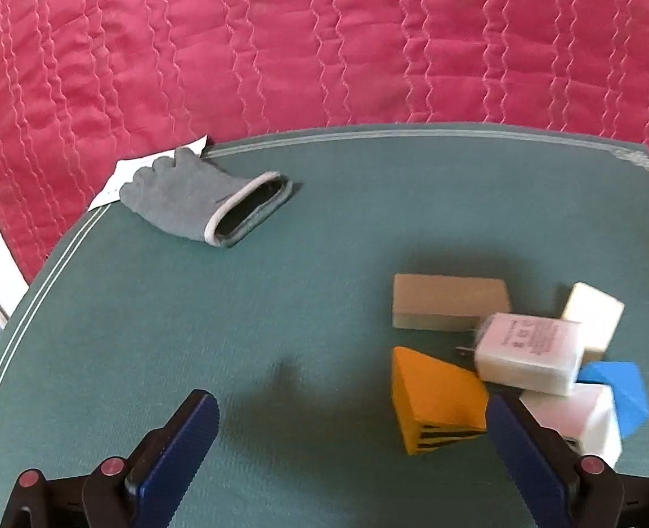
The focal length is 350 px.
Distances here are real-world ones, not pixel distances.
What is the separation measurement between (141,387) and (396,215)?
202 mm

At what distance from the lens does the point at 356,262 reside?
8.46 inches

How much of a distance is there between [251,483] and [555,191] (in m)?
0.31

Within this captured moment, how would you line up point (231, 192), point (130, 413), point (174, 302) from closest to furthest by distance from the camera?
1. point (130, 413)
2. point (174, 302)
3. point (231, 192)

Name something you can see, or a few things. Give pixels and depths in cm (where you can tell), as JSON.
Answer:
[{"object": "white paper slip", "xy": [120, 177]}, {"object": "tan block", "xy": [448, 301], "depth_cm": 16.3}, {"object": "red quilted cover", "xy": [353, 10], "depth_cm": 31.9}, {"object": "blue block", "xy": [623, 394], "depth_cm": 9.3}, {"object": "spare grey glove", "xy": [201, 202], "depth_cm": 26.6}, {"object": "white block", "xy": [583, 416], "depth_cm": 9.2}]

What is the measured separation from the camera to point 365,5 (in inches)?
12.36

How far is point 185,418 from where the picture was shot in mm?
89

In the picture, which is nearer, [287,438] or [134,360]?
[287,438]

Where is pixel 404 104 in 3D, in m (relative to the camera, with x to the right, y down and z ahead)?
(0.094, -0.197, 0.386)

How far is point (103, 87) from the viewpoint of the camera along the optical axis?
1.193 feet

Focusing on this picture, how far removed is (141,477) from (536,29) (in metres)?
0.52

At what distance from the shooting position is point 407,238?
226 mm

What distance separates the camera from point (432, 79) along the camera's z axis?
0.36 m

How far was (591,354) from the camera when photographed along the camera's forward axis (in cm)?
13.0

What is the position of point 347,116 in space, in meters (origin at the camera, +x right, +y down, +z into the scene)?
(0.025, -0.182, 0.399)

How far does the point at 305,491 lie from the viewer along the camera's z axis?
116 millimetres

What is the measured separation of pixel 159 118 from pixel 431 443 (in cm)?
46.7

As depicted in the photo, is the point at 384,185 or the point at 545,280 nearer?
the point at 545,280
